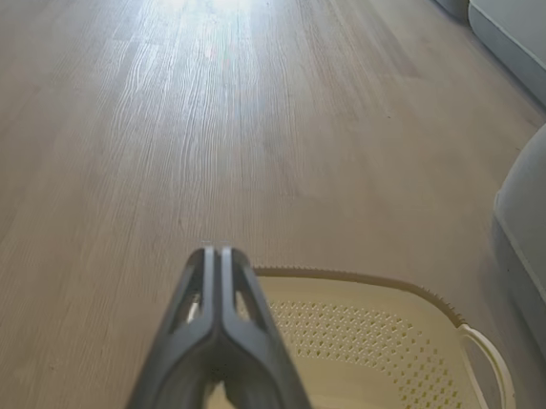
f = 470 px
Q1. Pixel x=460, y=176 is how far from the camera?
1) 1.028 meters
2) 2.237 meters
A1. 1) 1.028 meters

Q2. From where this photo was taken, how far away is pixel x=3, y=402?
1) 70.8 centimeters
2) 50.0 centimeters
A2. 2) 50.0 centimeters

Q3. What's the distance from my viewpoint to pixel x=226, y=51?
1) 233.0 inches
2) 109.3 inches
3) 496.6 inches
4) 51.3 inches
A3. 4) 51.3 inches

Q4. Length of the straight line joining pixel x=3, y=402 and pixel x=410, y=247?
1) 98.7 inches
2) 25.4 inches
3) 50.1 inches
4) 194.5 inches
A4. 2) 25.4 inches

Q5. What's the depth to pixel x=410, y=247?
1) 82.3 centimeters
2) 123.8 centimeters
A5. 1) 82.3 centimeters

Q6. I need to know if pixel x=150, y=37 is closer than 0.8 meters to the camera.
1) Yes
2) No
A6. 2) No

